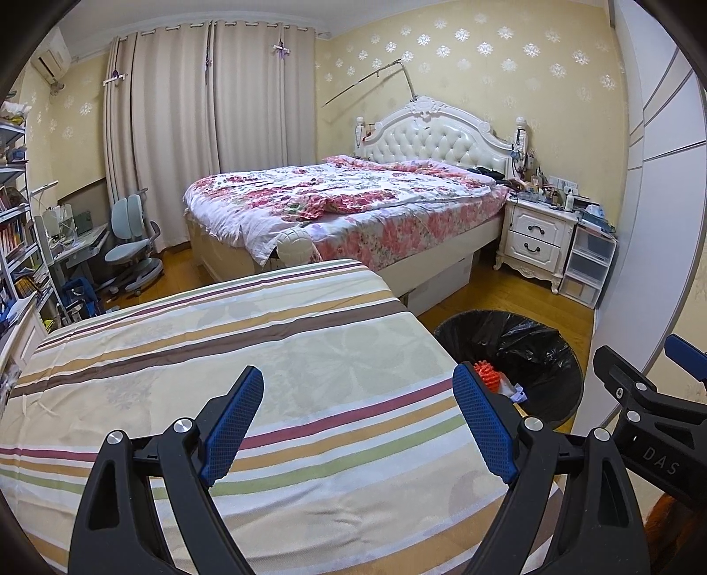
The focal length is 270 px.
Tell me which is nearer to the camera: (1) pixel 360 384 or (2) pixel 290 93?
(1) pixel 360 384

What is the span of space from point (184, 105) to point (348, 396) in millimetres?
2997

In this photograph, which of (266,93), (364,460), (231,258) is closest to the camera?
(364,460)

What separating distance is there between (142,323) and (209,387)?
0.725ft

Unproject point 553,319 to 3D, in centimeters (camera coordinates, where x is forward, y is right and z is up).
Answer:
(130.4, 117.3, -12.9)

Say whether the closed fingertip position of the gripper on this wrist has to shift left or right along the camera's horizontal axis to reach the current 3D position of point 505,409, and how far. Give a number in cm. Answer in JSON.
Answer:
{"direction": "right", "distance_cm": 5.2}

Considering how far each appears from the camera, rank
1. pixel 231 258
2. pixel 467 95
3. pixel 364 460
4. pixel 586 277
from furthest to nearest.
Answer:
1. pixel 467 95
2. pixel 586 277
3. pixel 231 258
4. pixel 364 460

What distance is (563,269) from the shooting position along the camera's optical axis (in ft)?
4.729

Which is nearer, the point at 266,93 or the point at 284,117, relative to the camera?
the point at 266,93

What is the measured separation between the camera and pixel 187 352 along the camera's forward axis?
0.284 metres

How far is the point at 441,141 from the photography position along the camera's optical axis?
2049mm

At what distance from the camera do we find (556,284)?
1.502 meters

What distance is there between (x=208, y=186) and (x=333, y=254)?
4.504 feet

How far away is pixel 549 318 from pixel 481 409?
64.84 inches

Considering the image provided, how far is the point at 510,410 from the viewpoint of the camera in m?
0.078

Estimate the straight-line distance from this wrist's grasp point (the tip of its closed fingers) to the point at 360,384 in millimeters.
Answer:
131

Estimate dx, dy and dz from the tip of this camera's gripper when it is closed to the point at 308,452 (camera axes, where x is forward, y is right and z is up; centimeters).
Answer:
(5.8, -3.8, -8.8)

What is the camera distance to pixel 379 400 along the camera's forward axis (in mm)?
234

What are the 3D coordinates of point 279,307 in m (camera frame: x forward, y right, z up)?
(0.366, -0.107, -0.014)

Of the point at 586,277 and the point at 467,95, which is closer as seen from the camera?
the point at 586,277

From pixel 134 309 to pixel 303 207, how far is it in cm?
55.9

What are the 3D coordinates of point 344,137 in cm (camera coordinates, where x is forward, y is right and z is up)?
(292.4, -15.6, 197.0)

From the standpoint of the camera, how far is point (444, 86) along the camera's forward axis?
5.984ft

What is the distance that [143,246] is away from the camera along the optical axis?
168.9cm

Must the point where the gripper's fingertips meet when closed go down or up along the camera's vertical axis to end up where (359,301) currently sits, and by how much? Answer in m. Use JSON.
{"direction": "up", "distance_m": 0.029}

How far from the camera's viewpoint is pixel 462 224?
1256 millimetres

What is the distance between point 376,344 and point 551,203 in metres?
1.938
